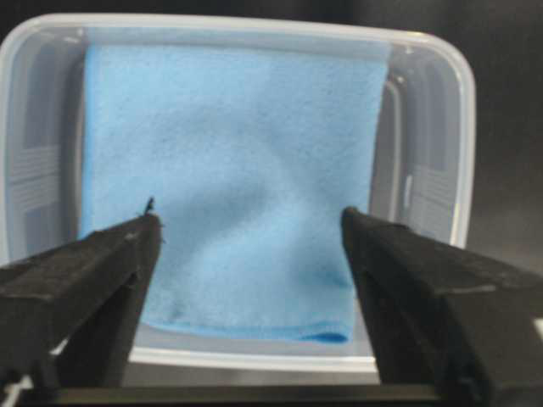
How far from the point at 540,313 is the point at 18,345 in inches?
3.43

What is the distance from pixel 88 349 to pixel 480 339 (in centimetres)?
8.7

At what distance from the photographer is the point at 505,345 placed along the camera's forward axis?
0.294ft

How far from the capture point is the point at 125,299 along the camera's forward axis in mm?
137

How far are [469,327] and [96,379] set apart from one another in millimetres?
81

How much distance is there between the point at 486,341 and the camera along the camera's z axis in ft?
0.29

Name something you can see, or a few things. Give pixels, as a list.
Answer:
- clear rectangular plastic container [428,181]

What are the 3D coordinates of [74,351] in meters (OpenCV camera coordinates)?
(-0.044, 0.035, 0.126)

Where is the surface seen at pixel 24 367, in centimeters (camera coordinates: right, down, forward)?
(-3.8, 2.7, 8.7)

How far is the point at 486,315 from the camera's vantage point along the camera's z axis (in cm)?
9.1

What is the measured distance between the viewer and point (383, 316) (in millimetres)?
136

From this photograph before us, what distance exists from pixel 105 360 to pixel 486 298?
84mm

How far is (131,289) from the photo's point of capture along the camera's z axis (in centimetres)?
14.0

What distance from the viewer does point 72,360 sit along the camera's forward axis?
0.408ft

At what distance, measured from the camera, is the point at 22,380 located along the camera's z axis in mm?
85
